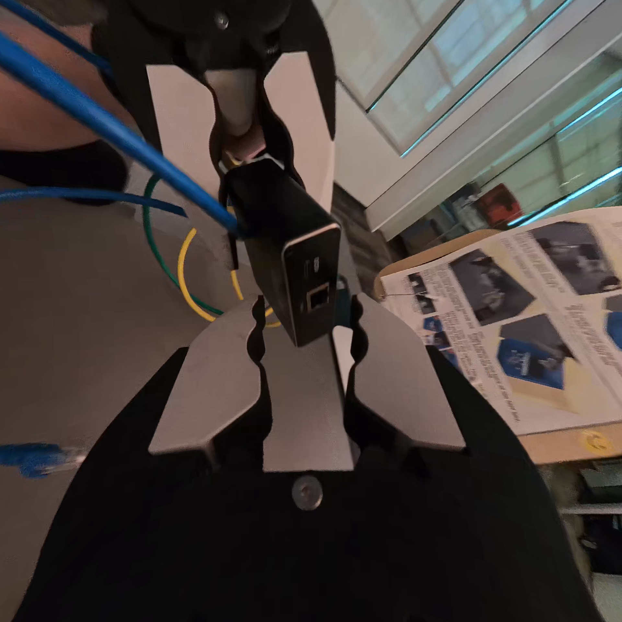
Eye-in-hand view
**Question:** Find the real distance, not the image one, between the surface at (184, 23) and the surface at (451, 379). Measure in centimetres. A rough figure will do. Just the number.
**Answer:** 18

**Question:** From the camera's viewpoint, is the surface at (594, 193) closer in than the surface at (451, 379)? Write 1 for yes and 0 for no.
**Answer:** 0

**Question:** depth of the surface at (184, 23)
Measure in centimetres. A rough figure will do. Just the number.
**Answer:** 11

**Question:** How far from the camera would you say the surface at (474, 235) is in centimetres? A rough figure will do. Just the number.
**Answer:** 45

